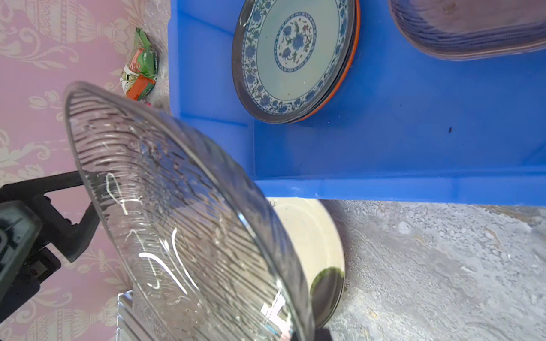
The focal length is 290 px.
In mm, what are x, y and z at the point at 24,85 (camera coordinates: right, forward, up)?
(-412, 549, 132)

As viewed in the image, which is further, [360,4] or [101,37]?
[101,37]

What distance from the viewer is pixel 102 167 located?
0.523 ft

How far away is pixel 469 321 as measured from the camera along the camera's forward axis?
19.5cm

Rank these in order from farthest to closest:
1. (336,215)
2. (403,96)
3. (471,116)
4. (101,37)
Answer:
(101,37) > (336,215) > (403,96) > (471,116)

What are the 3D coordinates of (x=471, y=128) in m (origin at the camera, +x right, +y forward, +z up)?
(0.142, 0.192, 0.028)

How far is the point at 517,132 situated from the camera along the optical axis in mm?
173

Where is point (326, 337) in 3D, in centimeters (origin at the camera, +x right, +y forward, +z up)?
(1.6, 8.4, -4.7)

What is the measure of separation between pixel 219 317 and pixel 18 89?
1.941 feet

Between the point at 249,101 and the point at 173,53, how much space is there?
0.083 meters

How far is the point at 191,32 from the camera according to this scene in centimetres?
30.8

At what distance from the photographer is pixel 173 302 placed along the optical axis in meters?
0.170

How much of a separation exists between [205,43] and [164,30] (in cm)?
25.7

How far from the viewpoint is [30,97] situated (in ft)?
1.825

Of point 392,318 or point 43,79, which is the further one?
point 43,79

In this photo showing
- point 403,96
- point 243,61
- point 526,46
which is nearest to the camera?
point 526,46

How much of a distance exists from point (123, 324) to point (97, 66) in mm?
511

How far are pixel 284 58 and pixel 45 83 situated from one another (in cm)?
48.9

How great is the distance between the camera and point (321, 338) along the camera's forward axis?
8.4 centimetres

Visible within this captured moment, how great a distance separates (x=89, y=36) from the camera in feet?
1.971

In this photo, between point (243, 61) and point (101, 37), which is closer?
point (243, 61)

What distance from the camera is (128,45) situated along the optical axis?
647mm

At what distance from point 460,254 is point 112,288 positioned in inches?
28.25
